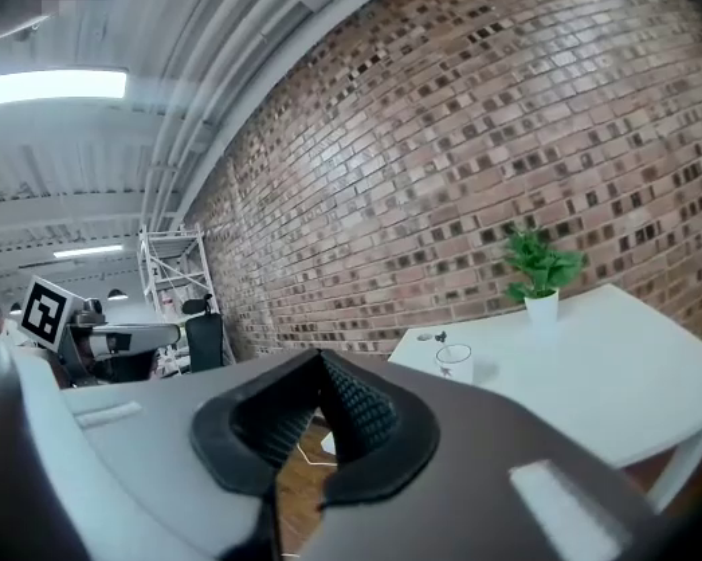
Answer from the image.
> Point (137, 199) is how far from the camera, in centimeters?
182.7 centimeters
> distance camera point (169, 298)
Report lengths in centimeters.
157.0 centimeters
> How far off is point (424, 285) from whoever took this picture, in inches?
31.7 inches
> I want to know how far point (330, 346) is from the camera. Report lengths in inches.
45.2 inches
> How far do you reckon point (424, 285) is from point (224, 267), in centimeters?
169.1 centimeters
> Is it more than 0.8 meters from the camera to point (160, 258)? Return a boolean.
true
